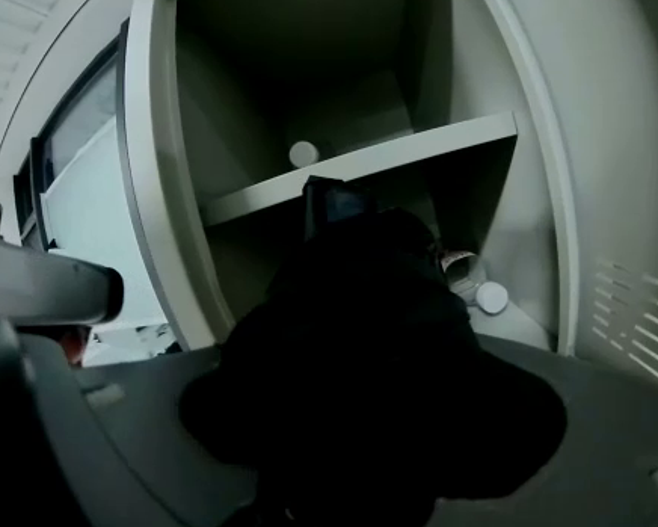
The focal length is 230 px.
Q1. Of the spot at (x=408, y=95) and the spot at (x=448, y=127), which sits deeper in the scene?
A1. When the spot at (x=408, y=95) and the spot at (x=448, y=127) are compared by camera distance, the farther is the spot at (x=408, y=95).

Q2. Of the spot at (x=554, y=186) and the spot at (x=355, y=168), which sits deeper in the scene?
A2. When the spot at (x=554, y=186) and the spot at (x=355, y=168) are compared by camera distance, the farther is the spot at (x=355, y=168).

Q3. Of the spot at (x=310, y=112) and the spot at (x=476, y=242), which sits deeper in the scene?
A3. When the spot at (x=310, y=112) and the spot at (x=476, y=242) are compared by camera distance, the farther is the spot at (x=310, y=112).

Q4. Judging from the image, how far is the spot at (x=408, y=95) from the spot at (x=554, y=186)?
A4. Between the spot at (x=408, y=95) and the spot at (x=554, y=186), the distance is 0.40m.

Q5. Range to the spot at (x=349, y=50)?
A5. Relative to the camera, the spot at (x=349, y=50) sits at a depth of 0.29m.

